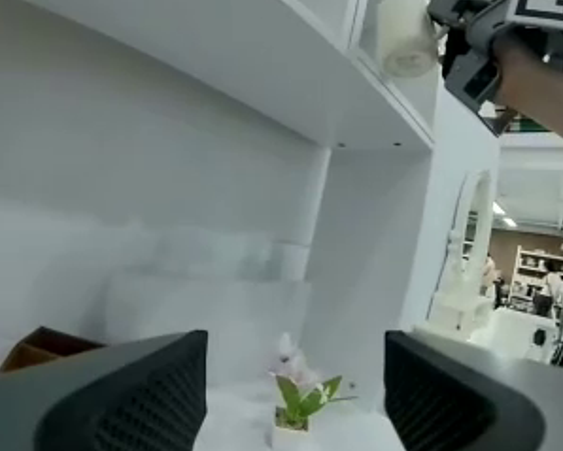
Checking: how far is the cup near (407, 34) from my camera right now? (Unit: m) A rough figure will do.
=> 0.29 m.
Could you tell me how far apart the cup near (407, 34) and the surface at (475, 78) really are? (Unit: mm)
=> 122 mm.
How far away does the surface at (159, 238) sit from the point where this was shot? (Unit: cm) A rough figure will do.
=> 43 cm.
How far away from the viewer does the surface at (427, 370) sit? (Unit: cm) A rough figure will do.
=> 7 cm.
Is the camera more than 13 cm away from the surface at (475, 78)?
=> Yes.
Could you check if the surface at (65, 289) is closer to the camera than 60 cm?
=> Yes.
